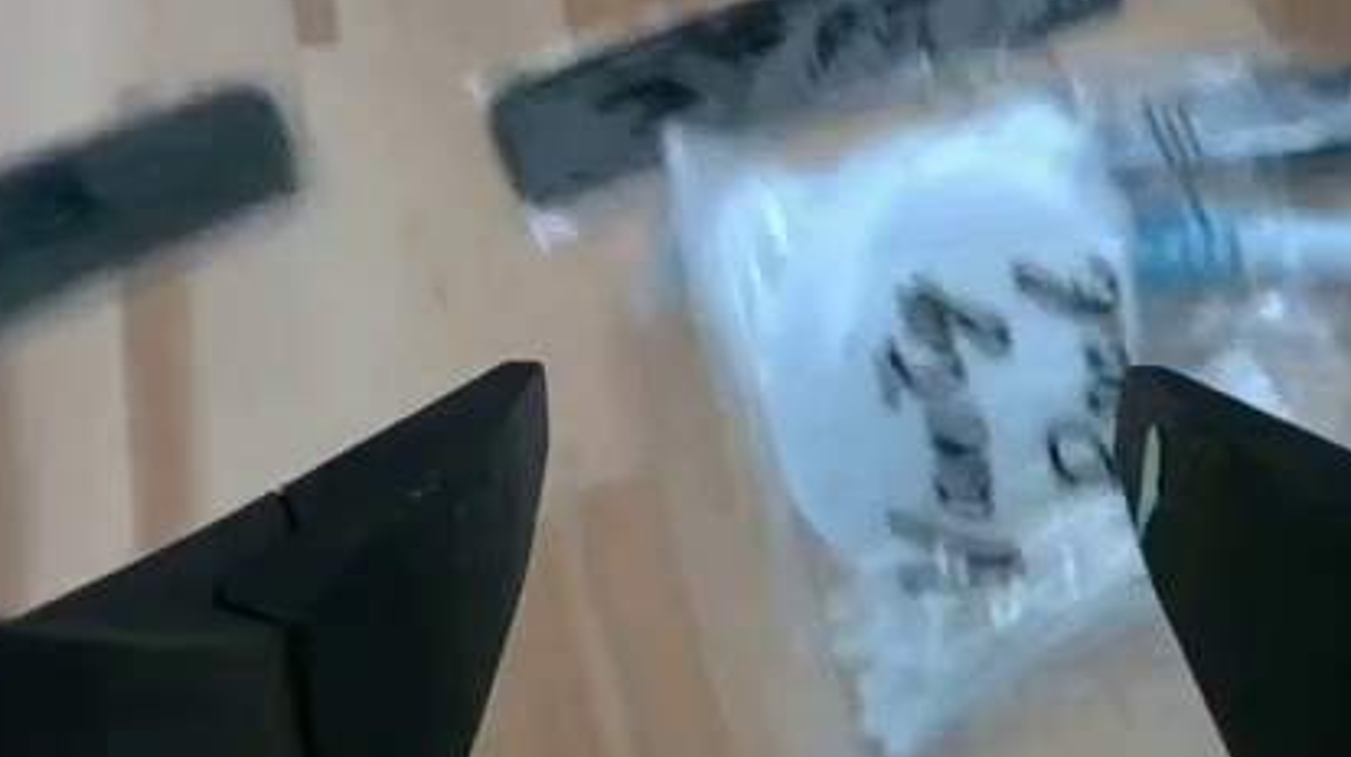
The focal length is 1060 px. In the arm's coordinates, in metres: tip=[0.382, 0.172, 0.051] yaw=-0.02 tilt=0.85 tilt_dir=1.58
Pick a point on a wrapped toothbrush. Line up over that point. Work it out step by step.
Wrapped toothbrush: at (1339, 239)
Spot straight below the gripper: (821, 486)
Offset right in the image: about 0.090 m
Offset up in the image: about 0.047 m
Image right, in the arm's axes = (cos(yaw), sin(yaw)) = (cos(-0.02), sin(-0.02)) = (1.000, -0.020)
Image up, in the arm's axes = (-sin(yaw), cos(yaw)) = (0.020, 1.000)
Move = offset right * image right + offset up * image up = 0.090 * (1.000, -0.020) + 0.047 * (0.020, 1.000) = (0.091, 0.045) m
Goal = tip + move = (0.382, 0.172) + (0.091, 0.045) = (0.473, 0.217) m
Distance to move = sqrt(0.091^2 + 0.045^2) = 0.102 m
Lined up to begin with (within 0.02 m)? 0.102 >= 0.02, so no
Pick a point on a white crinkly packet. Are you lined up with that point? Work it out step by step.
White crinkly packet: at (967, 393)
Spot straight below the gripper: (821, 486)
Offset right in the image: about 0.021 m
Offset up in the image: about 0.012 m
Image right, in the arm's axes = (cos(yaw), sin(yaw)) = (cos(-0.02), sin(-0.02)) = (1.000, -0.020)
Image up, in the arm's axes = (-sin(yaw), cos(yaw)) = (0.020, 1.000)
Move = offset right * image right + offset up * image up = 0.021 * (1.000, -0.020) + 0.012 * (0.020, 1.000) = (0.021, 0.012) m
Goal = tip + move = (0.382, 0.172) + (0.021, 0.012) = (0.403, 0.184) m
Distance to move = sqrt(0.021^2 + 0.012^2) = 0.024 m
Lined up (within 0.02 m)? 0.024 >= 0.02, so no
